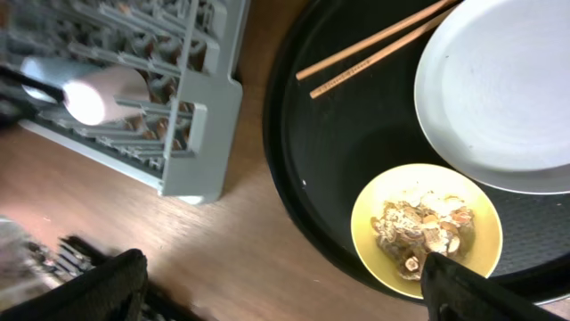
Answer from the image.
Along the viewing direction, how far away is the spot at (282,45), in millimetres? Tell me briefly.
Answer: 338 mm, roughly.
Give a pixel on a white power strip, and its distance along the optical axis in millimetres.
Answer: I don't see the white power strip anywhere in the frame.
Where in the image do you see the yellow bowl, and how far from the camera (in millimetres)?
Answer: (374,193), 286 mm
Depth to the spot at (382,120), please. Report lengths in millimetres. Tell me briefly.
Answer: Roughly 309 mm.
